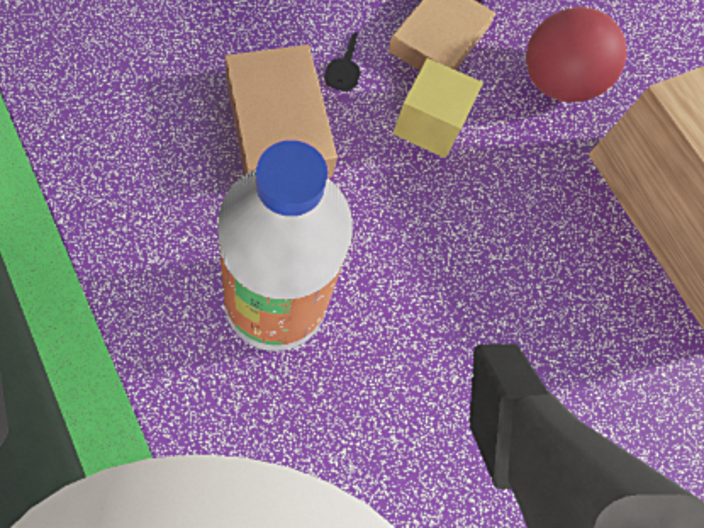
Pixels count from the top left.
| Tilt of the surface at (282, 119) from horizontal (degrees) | 0 |
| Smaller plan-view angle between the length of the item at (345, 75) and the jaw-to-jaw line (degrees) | 72 |
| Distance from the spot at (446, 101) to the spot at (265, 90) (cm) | 12 |
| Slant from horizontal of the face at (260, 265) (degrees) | 61 |
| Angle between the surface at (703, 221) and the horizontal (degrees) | 90 |
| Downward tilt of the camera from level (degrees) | 69 |
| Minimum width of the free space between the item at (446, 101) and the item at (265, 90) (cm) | 5 |
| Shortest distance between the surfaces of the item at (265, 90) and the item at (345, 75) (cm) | 1 |
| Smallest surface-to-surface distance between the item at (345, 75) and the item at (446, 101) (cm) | 4 |
